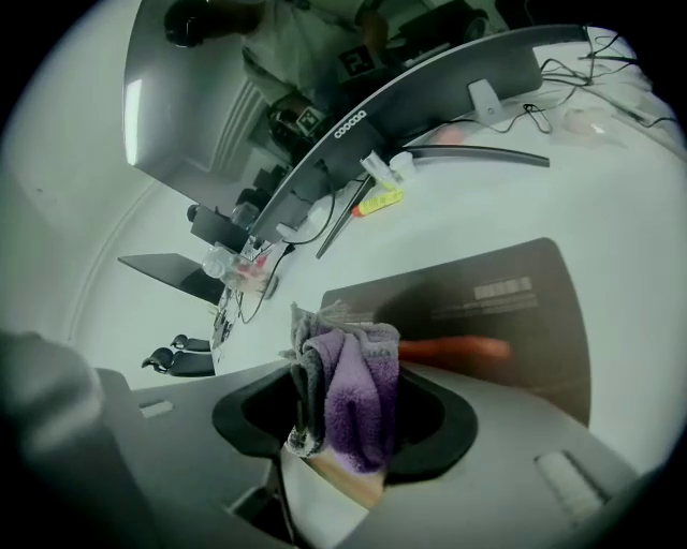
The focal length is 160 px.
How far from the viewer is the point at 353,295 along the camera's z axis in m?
0.178

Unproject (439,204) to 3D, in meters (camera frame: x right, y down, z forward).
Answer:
(0.101, -0.077, 0.148)

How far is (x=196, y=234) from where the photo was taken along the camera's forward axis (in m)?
0.810

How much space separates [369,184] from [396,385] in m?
0.266

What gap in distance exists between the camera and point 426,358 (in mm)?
97

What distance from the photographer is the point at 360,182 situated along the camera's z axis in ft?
1.001

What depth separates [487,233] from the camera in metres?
0.100

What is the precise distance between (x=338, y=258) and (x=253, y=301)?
408mm

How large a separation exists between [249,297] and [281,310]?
355 millimetres

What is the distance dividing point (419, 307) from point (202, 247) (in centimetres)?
302.4

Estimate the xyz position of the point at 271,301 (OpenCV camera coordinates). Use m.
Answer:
(-0.178, 0.061, 0.379)

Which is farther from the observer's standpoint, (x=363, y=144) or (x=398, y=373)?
(x=363, y=144)

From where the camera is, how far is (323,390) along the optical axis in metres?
0.076

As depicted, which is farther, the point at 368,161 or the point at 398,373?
the point at 368,161

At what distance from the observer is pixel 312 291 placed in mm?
252

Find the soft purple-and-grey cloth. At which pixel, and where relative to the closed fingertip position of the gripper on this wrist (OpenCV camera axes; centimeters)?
(349,397), offset (1.0, -0.1, -4.6)

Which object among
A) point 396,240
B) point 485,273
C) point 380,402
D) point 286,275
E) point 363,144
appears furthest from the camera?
point 286,275

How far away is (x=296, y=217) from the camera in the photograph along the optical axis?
1.472 ft
